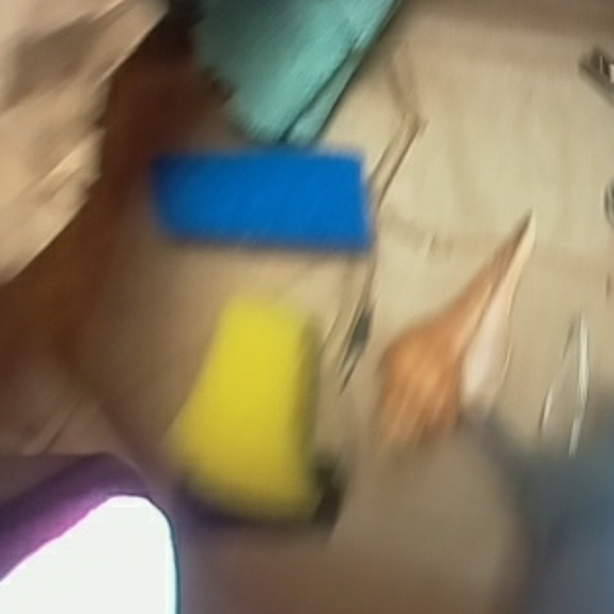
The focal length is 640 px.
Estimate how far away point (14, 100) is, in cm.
13.5
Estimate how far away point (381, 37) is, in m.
0.219
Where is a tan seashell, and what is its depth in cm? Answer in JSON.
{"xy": [459, 379], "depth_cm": 19.8}
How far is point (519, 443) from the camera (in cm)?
20.5
